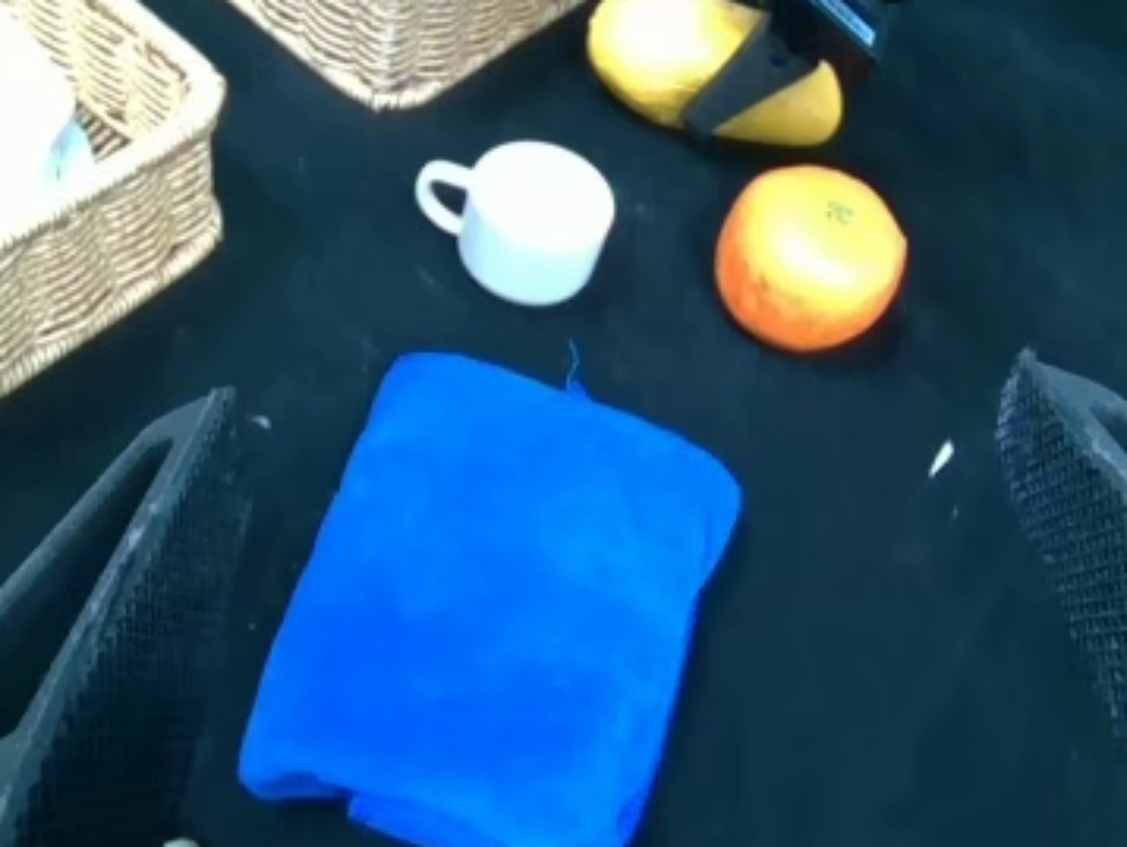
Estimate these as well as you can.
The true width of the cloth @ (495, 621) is 11.8 cm.
